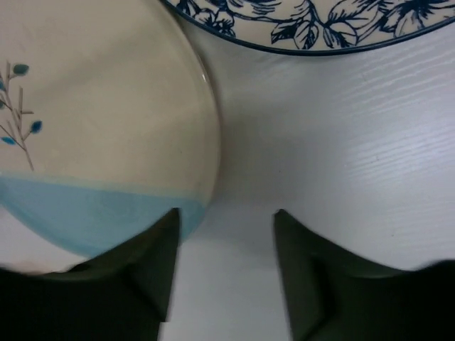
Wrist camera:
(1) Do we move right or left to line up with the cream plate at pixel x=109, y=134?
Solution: left
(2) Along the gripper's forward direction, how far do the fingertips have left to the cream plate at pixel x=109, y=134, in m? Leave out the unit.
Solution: 0.054
